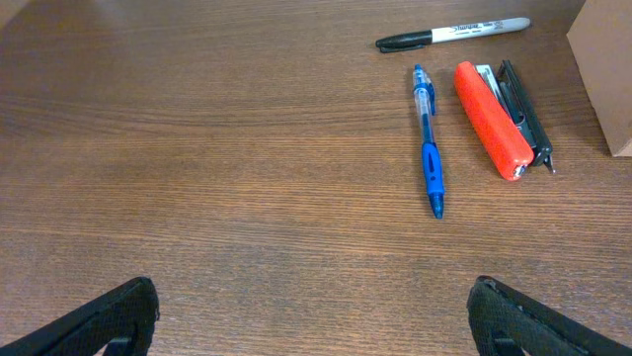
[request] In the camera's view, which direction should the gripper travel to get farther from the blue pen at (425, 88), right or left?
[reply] left
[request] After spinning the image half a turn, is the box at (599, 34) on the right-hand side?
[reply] no
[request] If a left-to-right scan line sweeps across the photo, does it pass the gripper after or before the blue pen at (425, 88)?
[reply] before
